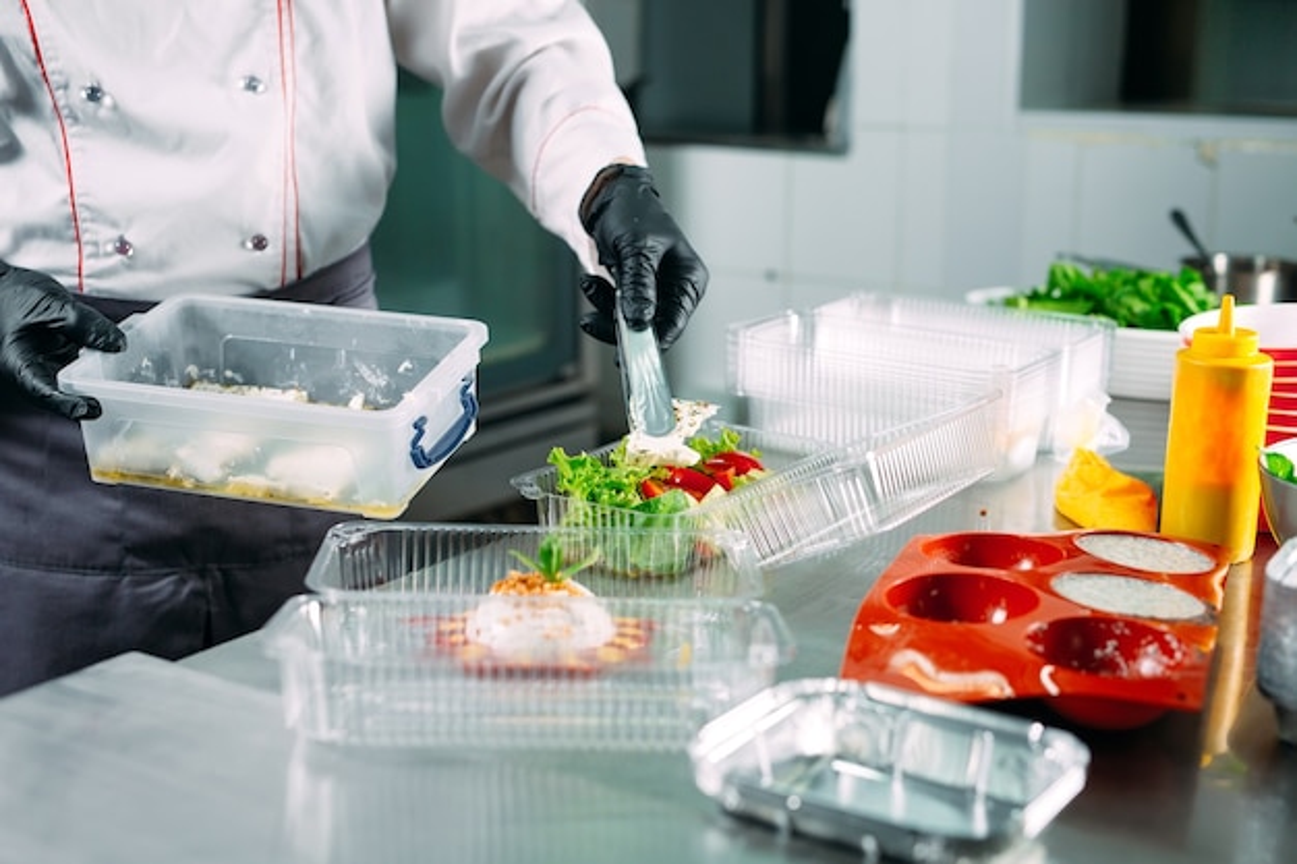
direct distance the disposable plastic tray located at (x=521, y=676)–the black glove located at (x=639, y=260): 1.5 feet
estimated width of the yellow squeeze bottle located at (x=1217, y=436): 0.2 feet
the disposable plastic tray located at (x=521, y=676) longest dimension: 0.9 feet
distance the yellow squeeze bottle located at (x=1217, y=436) to the red silicone mold located at (x=1049, y=622): 0.8 feet
closer to camera (the black glove located at (x=639, y=260) vs the red silicone mold): the red silicone mold
